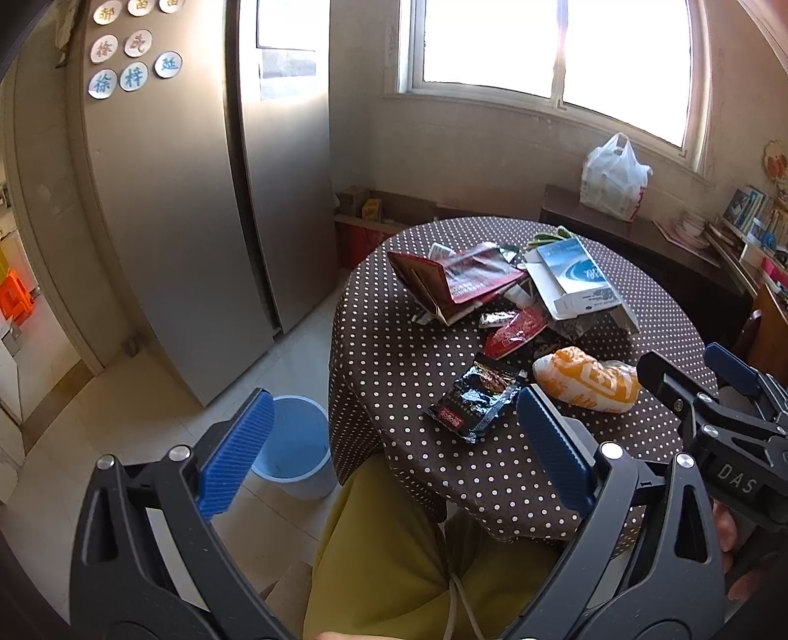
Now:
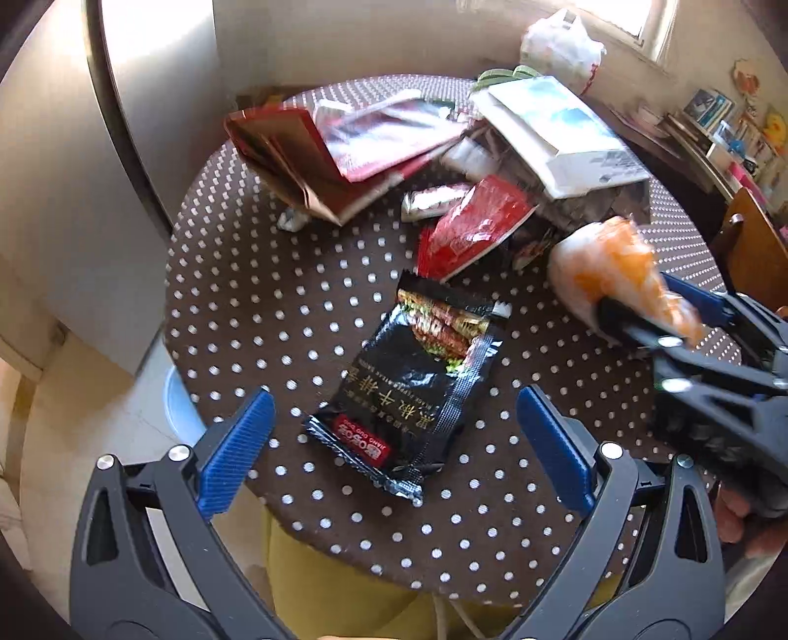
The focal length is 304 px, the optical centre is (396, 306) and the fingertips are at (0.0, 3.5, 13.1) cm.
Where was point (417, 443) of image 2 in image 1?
[475, 422]
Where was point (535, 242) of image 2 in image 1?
[547, 344]
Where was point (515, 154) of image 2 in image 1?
[539, 295]
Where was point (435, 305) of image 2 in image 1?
[491, 369]
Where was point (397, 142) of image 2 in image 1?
[480, 281]
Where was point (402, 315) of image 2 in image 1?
[475, 370]
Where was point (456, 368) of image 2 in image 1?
[497, 396]
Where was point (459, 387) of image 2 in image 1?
[496, 404]
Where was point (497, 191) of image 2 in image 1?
[529, 316]
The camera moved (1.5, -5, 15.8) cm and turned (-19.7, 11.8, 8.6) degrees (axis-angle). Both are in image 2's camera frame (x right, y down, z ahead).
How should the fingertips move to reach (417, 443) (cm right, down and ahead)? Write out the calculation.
Match in image 1: (475, 422)
Lens distortion: small
Corrected for the turn = (475, 422) rotated by (19.7, -11.8, -8.6) degrees = (415, 303)
Disparity in y = 303 - 443 = -140 px
Pixels from centre = 303 - 306 = -3 px
Depth = (focal length * move down - pixels from centre * move ahead) / disparity = (304 * (-5) - (-3) * 15.8) / (-140) = (-1520 - (-47.4)) / (-140) = -1472.6 / (-140) = 10.5 cm
Right of the camera ~ 0.8 cm
Down from the camera ~ 5.1 cm
From the fingertips = (right, down, depth) - fingertips = (0.8, 5.1, 10.5) - (0.0, 3.5, 13.1) = (0.8, 1.6, -2.6) cm
If I closed now, would that point be between the fingertips? maybe
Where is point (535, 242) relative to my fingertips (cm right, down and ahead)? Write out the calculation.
Match in image 1: (547, 344)
Lens distortion: too large to triangulate
Depth by eye ~ 16.9 cm
Right of the camera ~ 8.5 cm
Down from the camera ~ -3.9 cm
From the fingertips = (right, down, depth) - fingertips = (8.5, -3.9, 16.9) - (0.0, 3.5, 13.1) = (8.5, -7.4, 3.8) cm
If I closed now, would that point be between the fingertips? no
